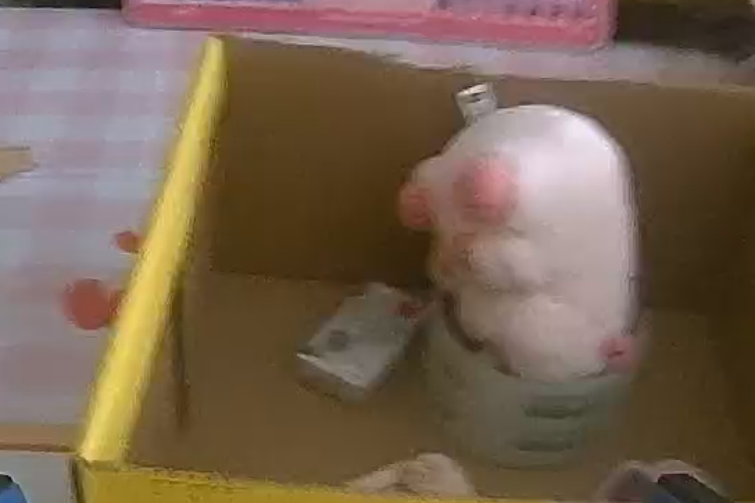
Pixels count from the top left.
**If this photo is mirrored horizontally, which side of the grey roll at (x=525, y=414) will the small packet at (x=358, y=345) be on, left or right?
A) right B) left**
A

**Reading the image from left to right, which do you come to first, the grey roll at (x=525, y=414) or the small packet at (x=358, y=345)?
A) the grey roll B) the small packet**
B

**Scanning upward from the bottom edge of the image, which of the pink plush pig at (x=539, y=241) or the grey roll at (x=525, y=414) do you hit last?
A) the pink plush pig B) the grey roll**
A

**Suppose a half-photo thumbnail must include the pink plush pig at (x=539, y=241). Which half, left or right, should it show?
A) right B) left**
A

